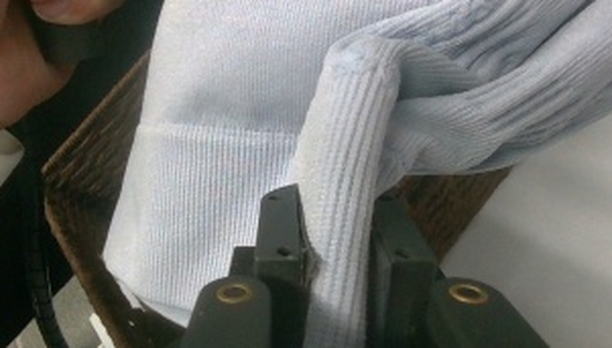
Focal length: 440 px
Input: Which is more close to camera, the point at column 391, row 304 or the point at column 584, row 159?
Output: The point at column 391, row 304.
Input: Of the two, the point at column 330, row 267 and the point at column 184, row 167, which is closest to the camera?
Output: The point at column 330, row 267.
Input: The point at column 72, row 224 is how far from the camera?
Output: 323 millimetres.
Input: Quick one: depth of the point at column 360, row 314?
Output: 80 millimetres.
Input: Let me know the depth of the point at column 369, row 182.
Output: 85 millimetres.
